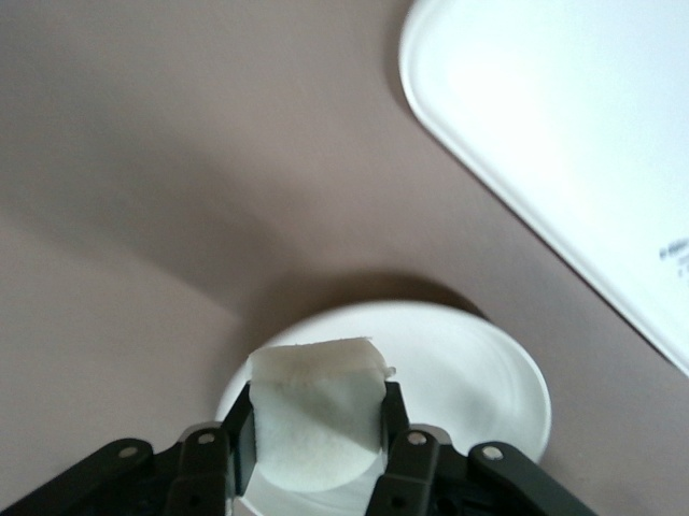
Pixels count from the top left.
How wide do my fingers need to spread to hold the bun?
Answer: 4.2 cm
